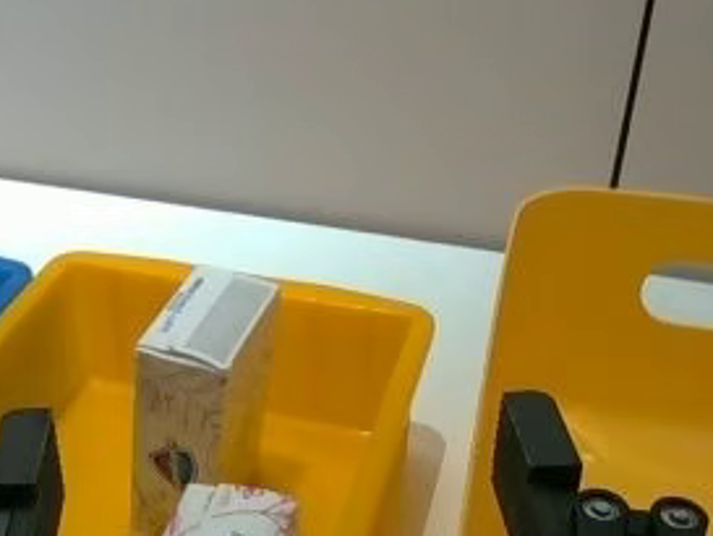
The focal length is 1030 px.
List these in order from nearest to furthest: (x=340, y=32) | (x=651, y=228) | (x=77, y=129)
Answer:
(x=651, y=228), (x=340, y=32), (x=77, y=129)

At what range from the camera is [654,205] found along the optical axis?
1.358 ft

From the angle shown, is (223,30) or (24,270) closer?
(24,270)

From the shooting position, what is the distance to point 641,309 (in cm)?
42.9

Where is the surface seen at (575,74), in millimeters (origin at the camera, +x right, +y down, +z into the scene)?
(108, -96, 534)

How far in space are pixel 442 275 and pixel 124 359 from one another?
195 millimetres

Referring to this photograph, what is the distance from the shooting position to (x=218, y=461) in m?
0.36

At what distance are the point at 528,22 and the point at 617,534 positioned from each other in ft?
1.34

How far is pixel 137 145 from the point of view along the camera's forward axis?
63.0 centimetres

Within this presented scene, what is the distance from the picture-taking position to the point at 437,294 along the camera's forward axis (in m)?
0.56

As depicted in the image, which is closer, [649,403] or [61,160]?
[649,403]

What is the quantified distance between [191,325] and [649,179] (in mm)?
292

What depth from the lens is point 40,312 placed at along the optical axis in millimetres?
434

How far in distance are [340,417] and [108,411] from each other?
10.8 cm

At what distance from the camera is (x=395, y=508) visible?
16.94 inches

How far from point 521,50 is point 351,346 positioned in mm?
189

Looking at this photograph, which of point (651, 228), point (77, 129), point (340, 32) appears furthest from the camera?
point (77, 129)

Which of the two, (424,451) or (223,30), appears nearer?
(424,451)

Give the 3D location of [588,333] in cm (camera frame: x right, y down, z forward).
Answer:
(9.4, 2.7, 43.5)

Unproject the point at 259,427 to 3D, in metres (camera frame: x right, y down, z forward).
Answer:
(-0.040, 0.066, 0.420)

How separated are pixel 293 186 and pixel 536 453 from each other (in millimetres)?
458

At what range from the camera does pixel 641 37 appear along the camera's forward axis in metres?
0.52

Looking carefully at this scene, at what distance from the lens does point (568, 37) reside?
1.727 ft
